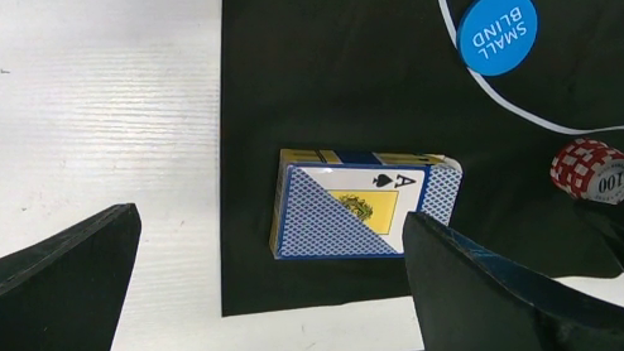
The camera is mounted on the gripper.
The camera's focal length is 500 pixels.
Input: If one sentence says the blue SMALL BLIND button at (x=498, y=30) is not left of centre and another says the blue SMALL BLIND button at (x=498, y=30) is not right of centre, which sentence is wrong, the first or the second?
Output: The second.
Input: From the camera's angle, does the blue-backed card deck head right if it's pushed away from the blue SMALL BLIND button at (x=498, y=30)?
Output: No.
